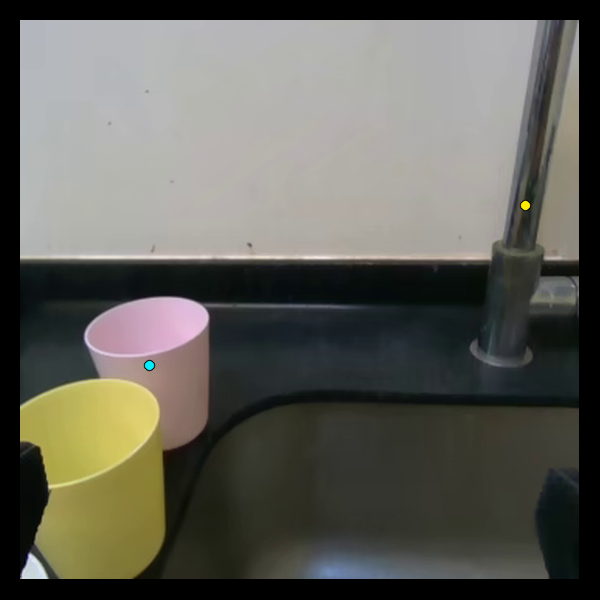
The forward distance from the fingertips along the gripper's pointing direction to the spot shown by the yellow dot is 25.9 cm.
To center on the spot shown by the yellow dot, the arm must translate right.
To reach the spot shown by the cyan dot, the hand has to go left.
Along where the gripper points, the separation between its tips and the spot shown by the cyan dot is 13.3 cm.
